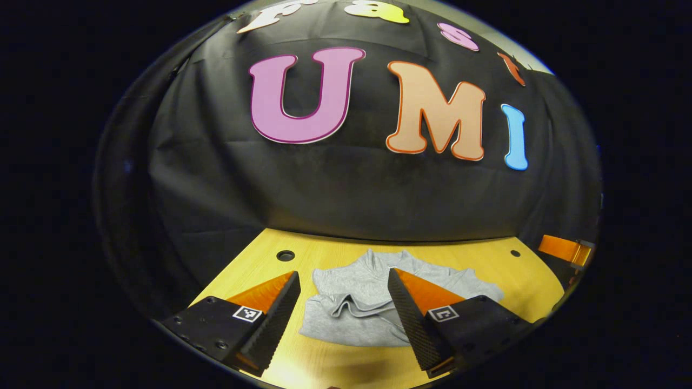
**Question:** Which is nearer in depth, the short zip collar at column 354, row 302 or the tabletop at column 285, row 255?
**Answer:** The short zip collar.

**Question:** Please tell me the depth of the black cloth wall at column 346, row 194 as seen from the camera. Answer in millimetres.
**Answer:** 467 millimeters.

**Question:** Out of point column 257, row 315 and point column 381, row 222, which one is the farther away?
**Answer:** Point column 381, row 222.

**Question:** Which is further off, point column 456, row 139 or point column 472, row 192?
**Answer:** Point column 472, row 192.

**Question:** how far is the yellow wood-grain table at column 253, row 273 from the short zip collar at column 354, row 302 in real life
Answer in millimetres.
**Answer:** 260 millimeters.

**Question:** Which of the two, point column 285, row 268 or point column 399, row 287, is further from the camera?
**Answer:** Point column 285, row 268.

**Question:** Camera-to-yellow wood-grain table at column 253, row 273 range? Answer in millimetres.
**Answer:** 354 millimeters.

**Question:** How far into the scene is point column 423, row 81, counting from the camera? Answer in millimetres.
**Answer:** 315 millimeters.

